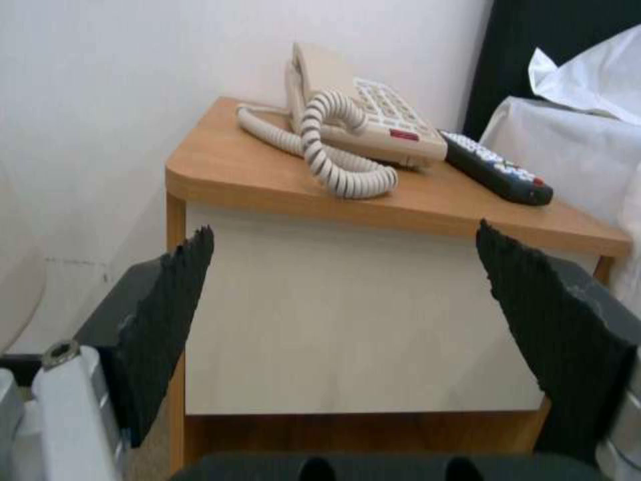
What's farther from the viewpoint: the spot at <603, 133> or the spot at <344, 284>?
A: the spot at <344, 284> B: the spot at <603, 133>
B
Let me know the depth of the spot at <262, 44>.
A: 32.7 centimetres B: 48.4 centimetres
B
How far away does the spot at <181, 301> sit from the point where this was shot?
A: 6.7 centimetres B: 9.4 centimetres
B
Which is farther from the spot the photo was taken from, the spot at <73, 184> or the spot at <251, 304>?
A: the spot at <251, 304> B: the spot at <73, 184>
B
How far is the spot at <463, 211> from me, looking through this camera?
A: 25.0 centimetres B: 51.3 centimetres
A
